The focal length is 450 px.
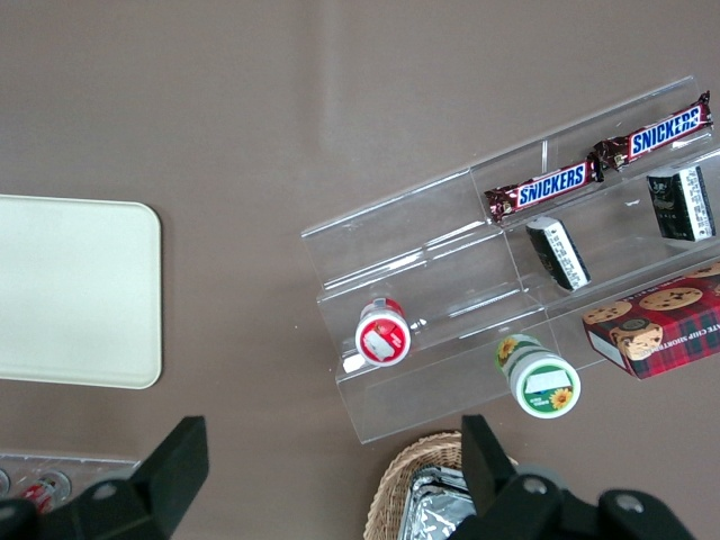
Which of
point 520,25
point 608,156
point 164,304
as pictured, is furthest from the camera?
point 164,304

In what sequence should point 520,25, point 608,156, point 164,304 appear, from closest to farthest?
point 608,156
point 520,25
point 164,304

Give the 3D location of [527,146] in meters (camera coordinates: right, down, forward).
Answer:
(0.197, -0.148, 0.551)

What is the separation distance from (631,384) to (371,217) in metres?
0.398

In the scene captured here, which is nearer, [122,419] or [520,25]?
[520,25]

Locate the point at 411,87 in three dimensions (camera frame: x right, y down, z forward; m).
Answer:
(0.054, -0.220, 0.549)

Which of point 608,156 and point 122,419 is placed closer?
point 608,156

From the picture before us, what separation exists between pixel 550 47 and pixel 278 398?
56.5cm

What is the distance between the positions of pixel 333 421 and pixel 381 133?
1.278ft

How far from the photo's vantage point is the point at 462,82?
1.787 feet

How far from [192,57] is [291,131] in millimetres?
151

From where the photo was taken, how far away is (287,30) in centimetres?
54.6

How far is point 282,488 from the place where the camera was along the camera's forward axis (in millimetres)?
633

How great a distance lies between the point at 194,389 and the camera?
2.031 feet

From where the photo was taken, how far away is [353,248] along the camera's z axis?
1.892 feet

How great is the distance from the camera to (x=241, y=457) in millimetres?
630

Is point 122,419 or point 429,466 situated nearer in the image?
point 429,466

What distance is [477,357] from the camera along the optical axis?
53.2 cm

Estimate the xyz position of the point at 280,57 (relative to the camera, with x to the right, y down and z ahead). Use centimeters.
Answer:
(-10.6, -25.7, 55.1)

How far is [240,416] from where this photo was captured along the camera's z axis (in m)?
0.621

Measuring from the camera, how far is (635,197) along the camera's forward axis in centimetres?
55.2

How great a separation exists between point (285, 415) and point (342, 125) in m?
0.396

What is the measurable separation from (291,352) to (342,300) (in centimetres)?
10.7
